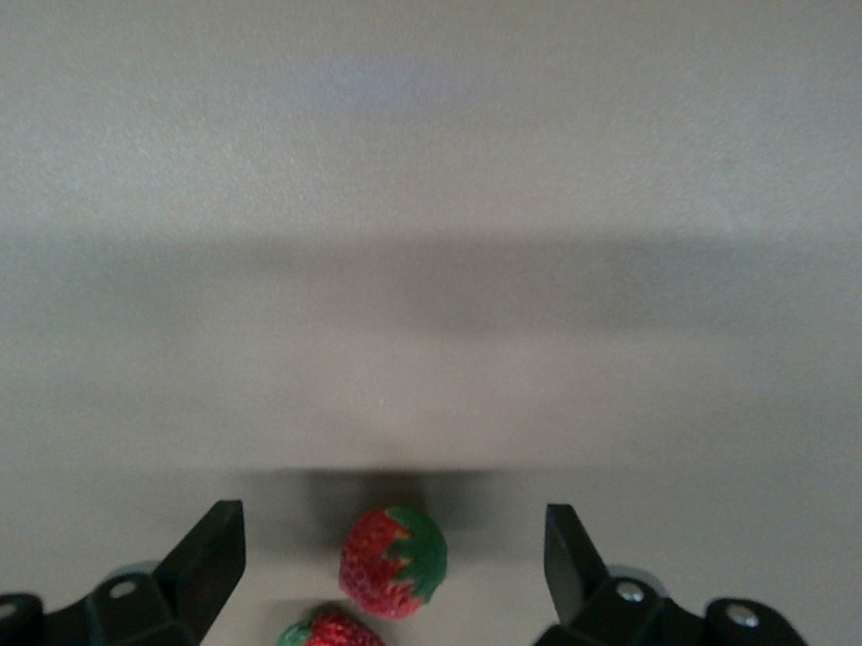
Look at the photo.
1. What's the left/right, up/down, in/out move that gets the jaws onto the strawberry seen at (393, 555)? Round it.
0cm to the left, 1cm down, 1cm back
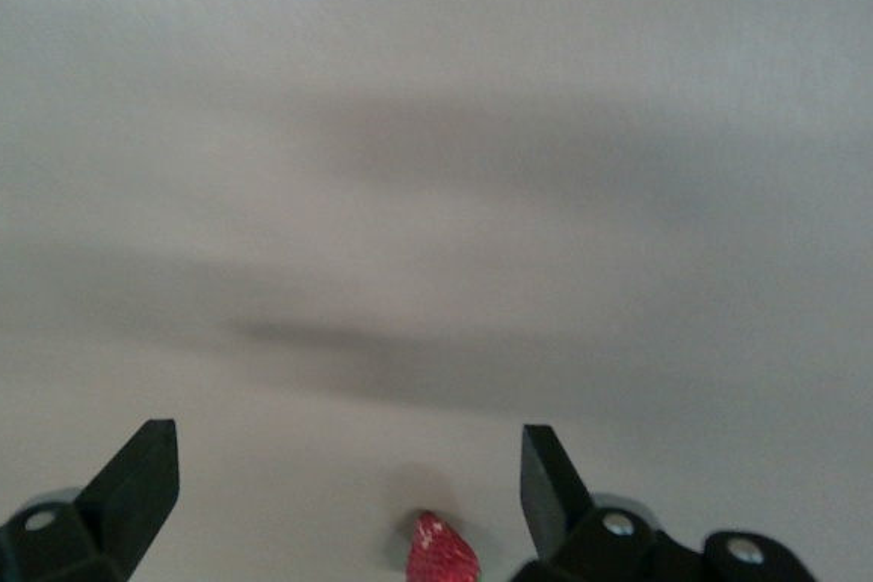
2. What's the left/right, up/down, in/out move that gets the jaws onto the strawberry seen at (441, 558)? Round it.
3cm to the right, 9cm down, 7cm forward
